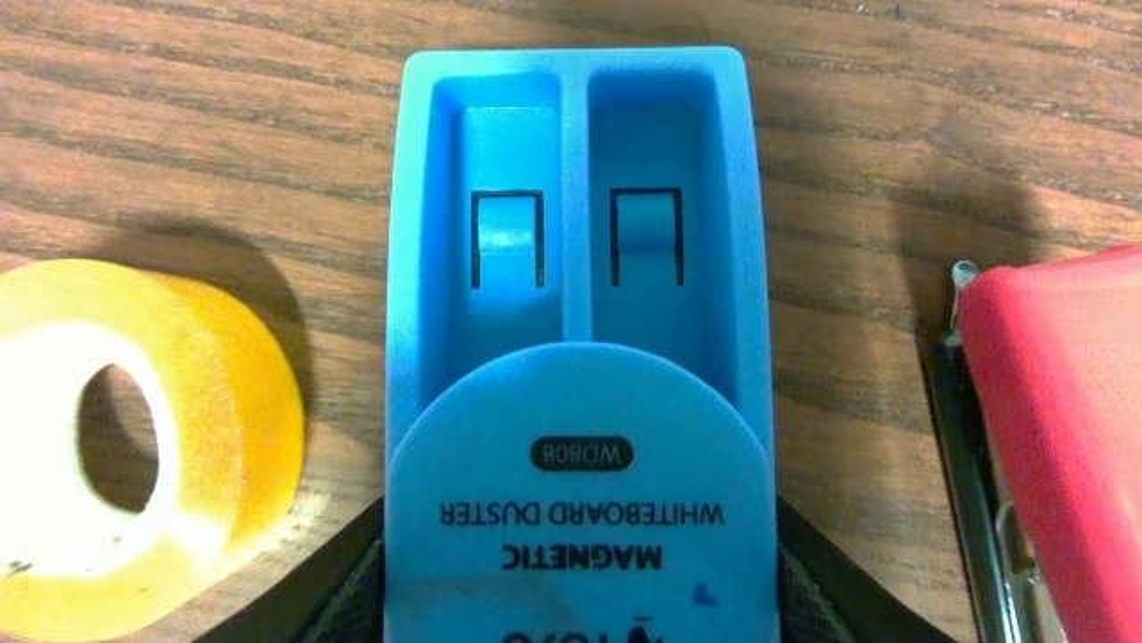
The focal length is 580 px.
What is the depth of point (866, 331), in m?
0.101
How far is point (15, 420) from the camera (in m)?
0.087
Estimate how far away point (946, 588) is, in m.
0.098
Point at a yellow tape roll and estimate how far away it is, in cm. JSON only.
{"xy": [134, 429], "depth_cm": 10.4}
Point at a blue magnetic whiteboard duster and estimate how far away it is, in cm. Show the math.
Location: (580, 268)
Endpoints: (386, 344), (771, 344)
Size in the image = 771 - 386 = 385 px
Actual size ~ 5.4 cm
Distance from the camera = focal length * actual size / size in the image = 580 * 5.4 / 385 = 8.1 cm
